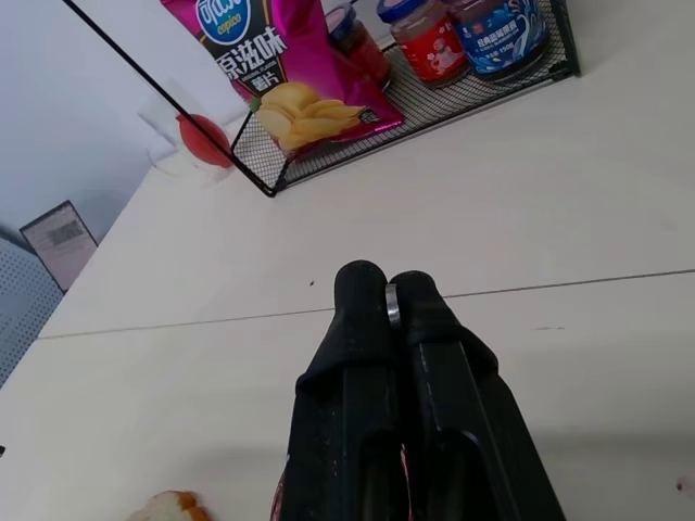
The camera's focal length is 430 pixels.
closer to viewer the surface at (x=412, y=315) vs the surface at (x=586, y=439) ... surface at (x=412, y=315)
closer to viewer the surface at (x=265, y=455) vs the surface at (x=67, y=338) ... surface at (x=265, y=455)
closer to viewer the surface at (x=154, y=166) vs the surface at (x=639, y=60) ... surface at (x=639, y=60)
